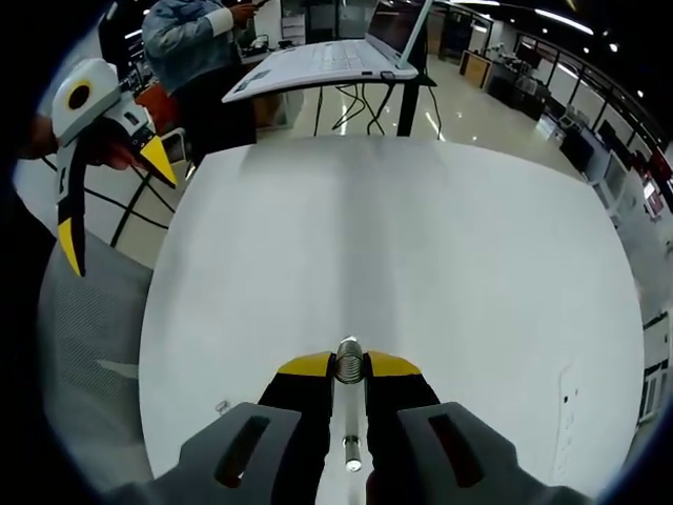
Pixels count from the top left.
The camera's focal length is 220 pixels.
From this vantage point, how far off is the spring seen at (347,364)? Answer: about 10.9cm
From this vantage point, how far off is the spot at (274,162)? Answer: about 32.8cm
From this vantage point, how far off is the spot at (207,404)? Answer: about 16.2cm
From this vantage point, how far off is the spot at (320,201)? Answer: about 28.5cm
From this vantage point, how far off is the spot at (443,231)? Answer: about 26.4cm
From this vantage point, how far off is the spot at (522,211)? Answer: about 28.9cm
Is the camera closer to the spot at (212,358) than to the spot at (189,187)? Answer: yes
